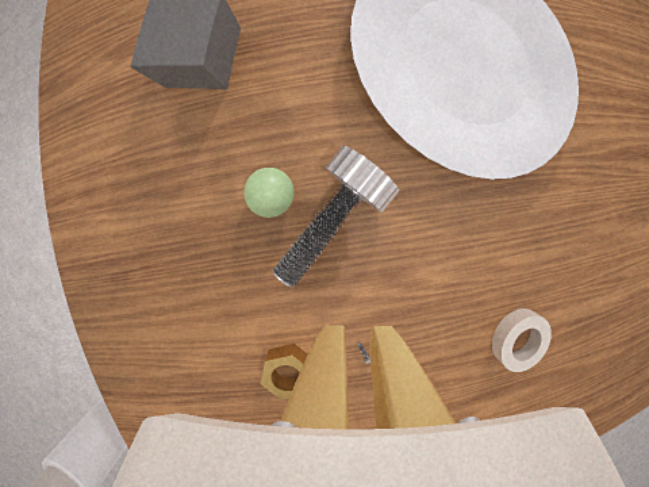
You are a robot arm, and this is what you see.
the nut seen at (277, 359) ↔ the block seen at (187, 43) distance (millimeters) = 228
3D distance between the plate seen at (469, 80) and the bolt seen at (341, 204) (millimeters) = 146
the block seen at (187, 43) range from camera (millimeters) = 166
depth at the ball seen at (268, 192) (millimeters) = 204
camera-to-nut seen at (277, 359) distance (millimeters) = 238
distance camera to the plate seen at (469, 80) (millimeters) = 220
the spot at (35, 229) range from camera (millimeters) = 1174
